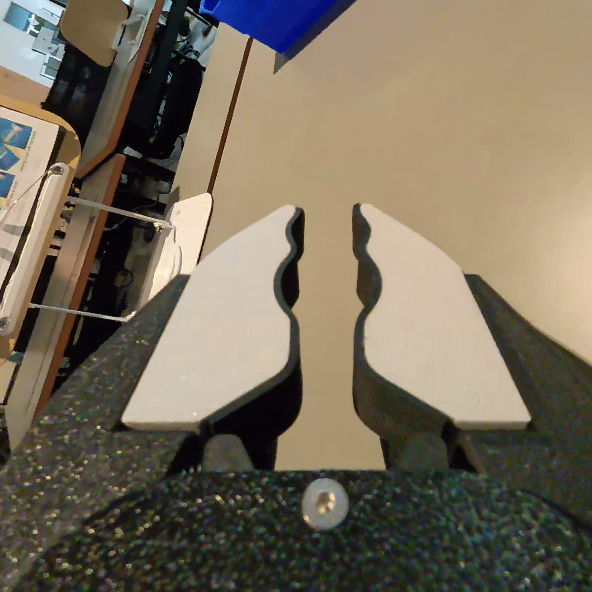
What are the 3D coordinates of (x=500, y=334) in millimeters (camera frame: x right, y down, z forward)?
(43, 8, 79)

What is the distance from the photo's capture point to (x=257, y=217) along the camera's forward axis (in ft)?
1.315

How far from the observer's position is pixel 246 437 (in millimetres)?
73

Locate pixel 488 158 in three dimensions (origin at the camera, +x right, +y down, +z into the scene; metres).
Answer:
(0.112, -0.080, 0.205)

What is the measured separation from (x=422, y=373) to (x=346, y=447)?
7.69 inches

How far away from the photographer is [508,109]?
0.199 metres

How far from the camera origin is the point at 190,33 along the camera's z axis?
4155mm

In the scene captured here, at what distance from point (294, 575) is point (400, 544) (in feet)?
0.042

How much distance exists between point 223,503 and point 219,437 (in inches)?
0.47

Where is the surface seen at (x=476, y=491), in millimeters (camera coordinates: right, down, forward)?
(25, 26, 54)

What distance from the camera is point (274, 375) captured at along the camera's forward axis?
74 millimetres

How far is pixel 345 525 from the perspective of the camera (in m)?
0.053

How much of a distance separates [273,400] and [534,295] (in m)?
0.157

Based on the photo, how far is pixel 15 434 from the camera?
1721mm

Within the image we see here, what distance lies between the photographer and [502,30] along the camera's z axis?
209 millimetres

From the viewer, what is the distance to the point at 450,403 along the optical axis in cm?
6.8
